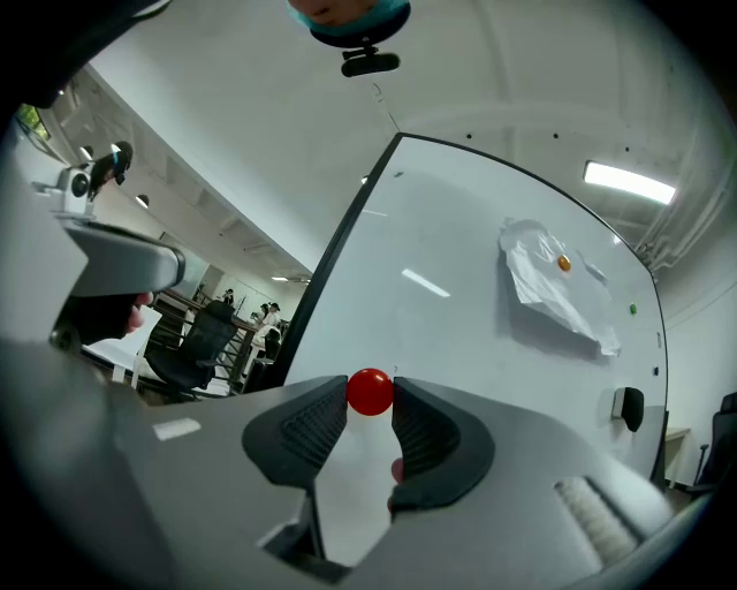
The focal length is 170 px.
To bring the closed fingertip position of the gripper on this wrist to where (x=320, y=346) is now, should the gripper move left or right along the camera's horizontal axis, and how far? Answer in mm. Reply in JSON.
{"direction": "left", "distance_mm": 46}

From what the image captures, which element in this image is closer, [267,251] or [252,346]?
[252,346]

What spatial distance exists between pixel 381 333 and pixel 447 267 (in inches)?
4.56

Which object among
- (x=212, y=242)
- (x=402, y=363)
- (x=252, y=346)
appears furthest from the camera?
(x=212, y=242)

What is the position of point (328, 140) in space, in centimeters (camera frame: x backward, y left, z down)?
(-197.5, 59.5, -218.4)

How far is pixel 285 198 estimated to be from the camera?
2497mm

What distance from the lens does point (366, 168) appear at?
2.290 m

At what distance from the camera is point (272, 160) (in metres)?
2.029

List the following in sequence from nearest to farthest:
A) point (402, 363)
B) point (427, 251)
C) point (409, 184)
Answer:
point (402, 363)
point (427, 251)
point (409, 184)

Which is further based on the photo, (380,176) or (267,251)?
(267,251)

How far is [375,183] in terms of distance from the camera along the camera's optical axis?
0.271 meters

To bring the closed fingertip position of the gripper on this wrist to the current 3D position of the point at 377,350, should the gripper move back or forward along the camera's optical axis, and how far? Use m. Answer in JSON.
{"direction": "forward", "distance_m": 0.067}

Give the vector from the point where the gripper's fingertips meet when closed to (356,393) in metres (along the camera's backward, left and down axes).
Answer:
(-0.001, 0.002, 0.016)

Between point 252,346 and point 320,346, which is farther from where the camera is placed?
point 252,346

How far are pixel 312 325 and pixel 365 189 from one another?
0.760 feet

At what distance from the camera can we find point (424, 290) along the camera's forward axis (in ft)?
0.643

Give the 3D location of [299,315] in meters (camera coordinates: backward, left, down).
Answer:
(-0.189, 0.080, 0.026)

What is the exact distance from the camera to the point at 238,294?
464.4cm

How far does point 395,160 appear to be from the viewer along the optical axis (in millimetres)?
301

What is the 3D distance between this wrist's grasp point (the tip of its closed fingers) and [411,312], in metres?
0.101

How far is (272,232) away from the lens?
2.455 m

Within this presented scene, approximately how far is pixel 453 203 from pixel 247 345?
2441mm

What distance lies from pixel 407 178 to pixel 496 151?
2388 mm

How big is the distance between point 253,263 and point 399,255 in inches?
246.70

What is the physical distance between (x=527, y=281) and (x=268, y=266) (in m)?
6.064

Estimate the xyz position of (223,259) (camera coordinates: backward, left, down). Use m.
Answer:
(-4.343, 4.489, -0.995)

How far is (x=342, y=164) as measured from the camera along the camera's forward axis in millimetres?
2318
